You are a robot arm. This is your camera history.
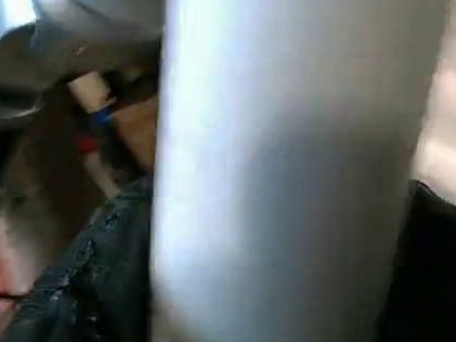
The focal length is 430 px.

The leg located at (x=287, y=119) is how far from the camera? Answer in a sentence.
The distance from the camera to the leg located at (x=287, y=119) comes out to 5.8 cm.
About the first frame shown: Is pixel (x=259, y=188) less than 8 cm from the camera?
yes
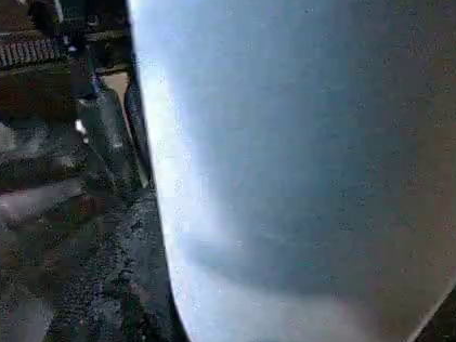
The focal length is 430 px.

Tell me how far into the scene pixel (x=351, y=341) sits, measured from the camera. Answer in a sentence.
The depth of pixel (x=351, y=341) is 6.6 cm.
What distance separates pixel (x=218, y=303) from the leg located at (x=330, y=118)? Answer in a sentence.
Pixel (x=218, y=303) and the leg located at (x=330, y=118) sit about 3.8 cm from each other.
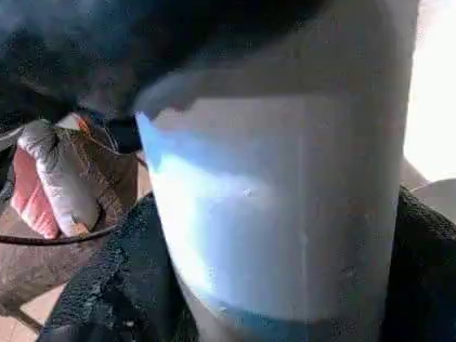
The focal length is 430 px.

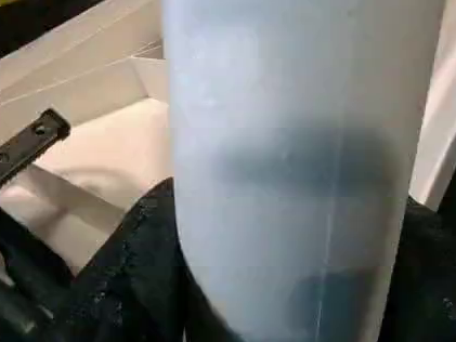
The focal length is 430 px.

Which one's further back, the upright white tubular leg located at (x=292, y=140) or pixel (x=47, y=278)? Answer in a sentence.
Between the upright white tubular leg located at (x=292, y=140) and pixel (x=47, y=278), the object deeper in the scene is pixel (x=47, y=278).
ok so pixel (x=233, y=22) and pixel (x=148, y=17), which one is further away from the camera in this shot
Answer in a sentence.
Of pixel (x=233, y=22) and pixel (x=148, y=17), the one farther from the camera is pixel (x=148, y=17).
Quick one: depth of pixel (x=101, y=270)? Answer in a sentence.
The camera sees pixel (x=101, y=270) at a depth of 7.0 cm.
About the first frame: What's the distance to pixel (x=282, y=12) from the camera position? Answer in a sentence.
Pixel (x=282, y=12) is at a depth of 5.4 cm.
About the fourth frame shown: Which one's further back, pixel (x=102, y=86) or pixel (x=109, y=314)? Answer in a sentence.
Of pixel (x=102, y=86) and pixel (x=109, y=314), the one with the larger depth is pixel (x=102, y=86).
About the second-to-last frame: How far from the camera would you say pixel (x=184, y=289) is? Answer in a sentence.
Pixel (x=184, y=289) has a depth from the camera of 7.5 cm.
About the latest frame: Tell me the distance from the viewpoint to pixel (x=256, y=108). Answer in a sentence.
Along the camera's viewing axis, pixel (x=256, y=108) is 5.7 cm out.
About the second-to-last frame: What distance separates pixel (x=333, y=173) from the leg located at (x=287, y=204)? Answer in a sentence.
From pixel (x=333, y=173) to the leg located at (x=287, y=204) it is 0.7 cm.
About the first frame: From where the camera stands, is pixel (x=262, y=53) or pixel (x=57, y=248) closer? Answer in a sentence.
Of pixel (x=262, y=53) and pixel (x=57, y=248), the shallower in depth is pixel (x=262, y=53).
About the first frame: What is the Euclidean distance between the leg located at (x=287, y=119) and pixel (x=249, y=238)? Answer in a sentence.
A straight line from the leg located at (x=287, y=119) to pixel (x=249, y=238) would be 1.9 cm long.
